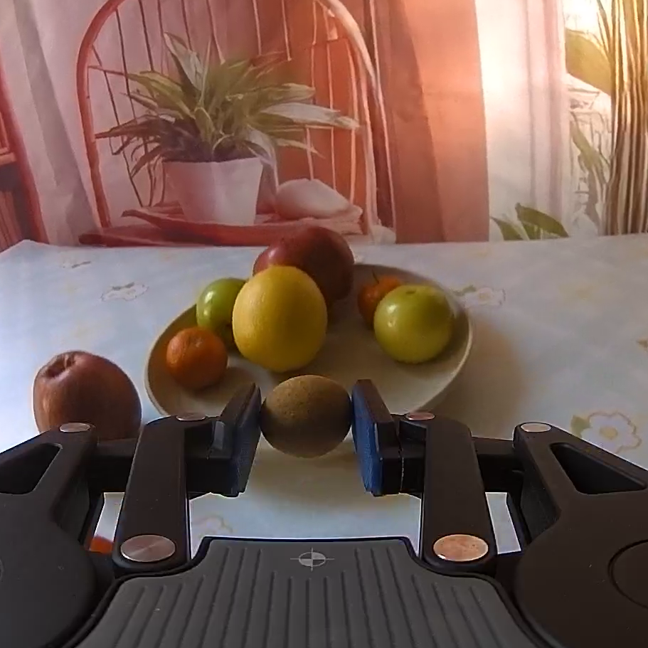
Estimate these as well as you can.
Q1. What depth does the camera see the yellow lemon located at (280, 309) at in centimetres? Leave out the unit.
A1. 29.5

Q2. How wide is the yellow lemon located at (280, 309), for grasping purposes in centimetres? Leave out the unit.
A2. 5.4

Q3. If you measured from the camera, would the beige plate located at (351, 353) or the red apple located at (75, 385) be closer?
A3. red apple

